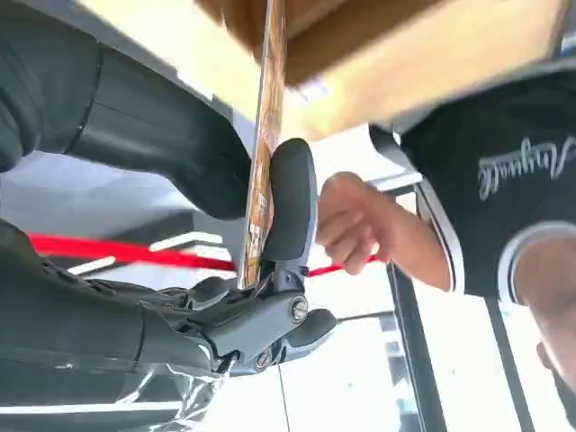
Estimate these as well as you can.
- Estimate the camera's range to the point at column 195, row 22.
A: 0.365 m
B: 0.199 m
- A: 0.365 m
- How far apart are the point at column 241, row 58 and the point at column 517, row 113 in real space, point to point?
A: 0.636 m
B: 1.131 m
- A: 0.636 m
- What's the distance from my viewpoint to the point at column 492, row 285?
A: 1.695 m
B: 0.784 m
C: 3.663 m
D: 0.363 m
- B: 0.784 m
- How far back from the lens is the point at column 517, row 113?
A: 0.519 m
B: 0.216 m
C: 0.335 m
D: 0.804 m
- D: 0.804 m
- Which is closer to the camera if you compare the point at column 381, row 331 and the point at column 325, row 86?
A: the point at column 381, row 331
B: the point at column 325, row 86
- B: the point at column 325, row 86
- what depth is the point at column 241, row 58 at
A: 1.424 m
B: 0.429 m
C: 0.782 m
D: 2.595 m
- B: 0.429 m
